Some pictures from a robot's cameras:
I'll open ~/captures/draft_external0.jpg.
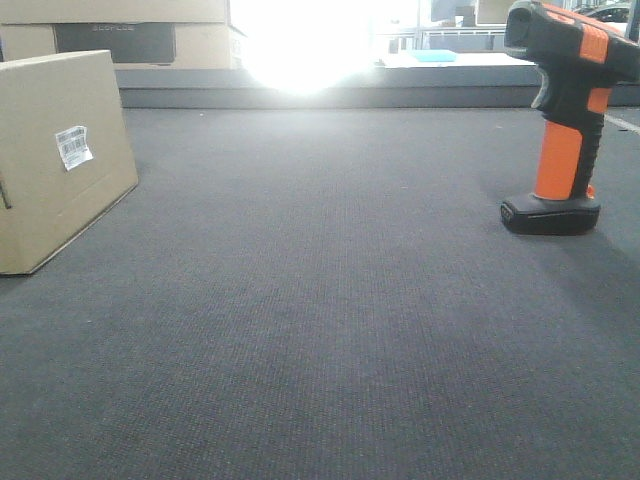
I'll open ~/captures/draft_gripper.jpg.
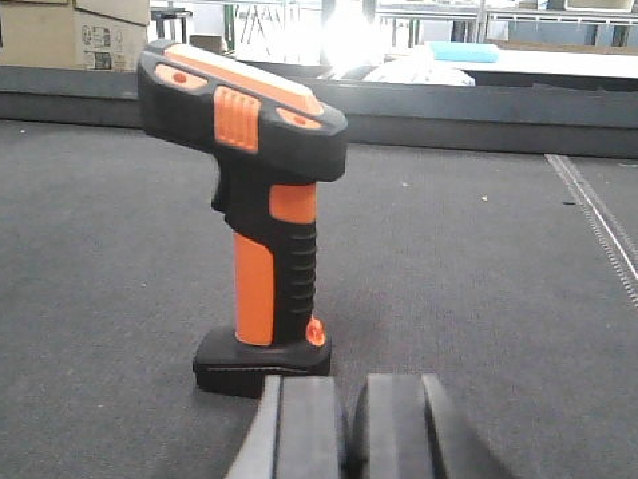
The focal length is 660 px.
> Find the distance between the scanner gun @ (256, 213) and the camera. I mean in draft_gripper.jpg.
33.1 cm
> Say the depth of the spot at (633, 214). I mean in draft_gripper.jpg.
65.6 cm
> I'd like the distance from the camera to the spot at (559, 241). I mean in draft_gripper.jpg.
58.7 cm
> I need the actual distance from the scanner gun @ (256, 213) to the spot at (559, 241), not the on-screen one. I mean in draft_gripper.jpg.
35.5 cm
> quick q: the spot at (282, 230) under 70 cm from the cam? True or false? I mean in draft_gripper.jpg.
true
